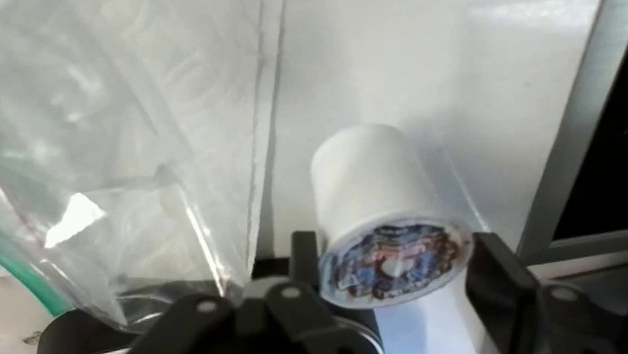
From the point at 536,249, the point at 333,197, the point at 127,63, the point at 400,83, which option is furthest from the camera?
the point at 536,249

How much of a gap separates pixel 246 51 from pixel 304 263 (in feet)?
0.291

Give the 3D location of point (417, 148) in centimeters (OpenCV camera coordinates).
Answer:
(4.5, -1.2, 24.0)

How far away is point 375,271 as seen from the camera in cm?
15.8

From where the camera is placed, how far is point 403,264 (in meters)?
0.159

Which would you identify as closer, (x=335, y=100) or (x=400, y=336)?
(x=335, y=100)

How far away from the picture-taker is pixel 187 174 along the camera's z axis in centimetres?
22.7

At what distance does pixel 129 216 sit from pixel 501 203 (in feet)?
0.593

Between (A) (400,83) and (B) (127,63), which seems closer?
(B) (127,63)

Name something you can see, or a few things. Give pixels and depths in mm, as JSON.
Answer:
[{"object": "pod", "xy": [369, 177], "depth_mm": 157}]

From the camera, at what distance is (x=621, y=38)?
0.216 metres

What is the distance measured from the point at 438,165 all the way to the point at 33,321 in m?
0.228

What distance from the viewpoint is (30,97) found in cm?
19.2

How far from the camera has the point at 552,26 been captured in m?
0.209

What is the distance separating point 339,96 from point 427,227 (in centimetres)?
8.0

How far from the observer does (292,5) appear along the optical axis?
18.6cm

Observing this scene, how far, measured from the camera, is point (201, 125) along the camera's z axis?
21.2cm

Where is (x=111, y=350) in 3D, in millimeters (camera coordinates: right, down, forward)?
(-96, 83, 250)
